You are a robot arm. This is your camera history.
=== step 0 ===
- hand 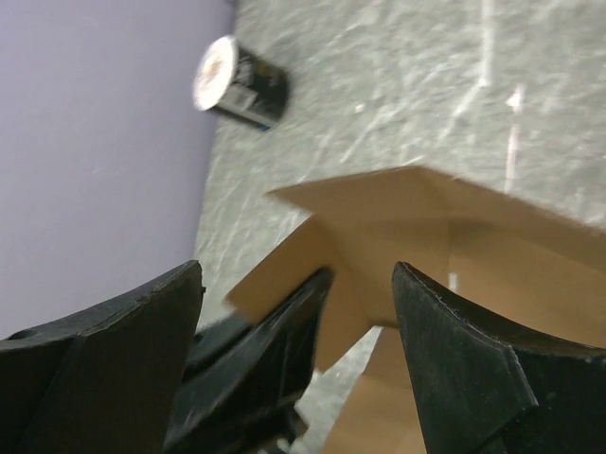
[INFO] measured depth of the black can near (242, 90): 49.3 cm.
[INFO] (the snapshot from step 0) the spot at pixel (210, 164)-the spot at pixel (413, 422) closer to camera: The spot at pixel (413, 422).
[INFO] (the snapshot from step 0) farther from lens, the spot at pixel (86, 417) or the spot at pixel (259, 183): The spot at pixel (259, 183).
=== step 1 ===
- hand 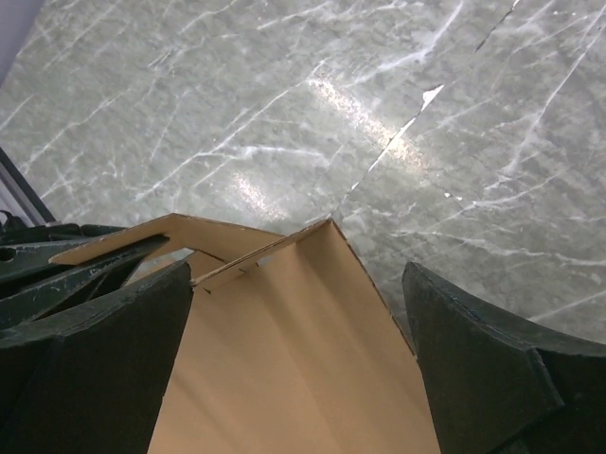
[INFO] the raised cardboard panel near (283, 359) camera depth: 38.6 cm.
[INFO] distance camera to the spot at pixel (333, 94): 36.6 cm.
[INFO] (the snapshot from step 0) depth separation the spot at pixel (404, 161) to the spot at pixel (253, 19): 24.9 cm.
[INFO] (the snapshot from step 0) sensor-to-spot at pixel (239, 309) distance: 18.5 cm.
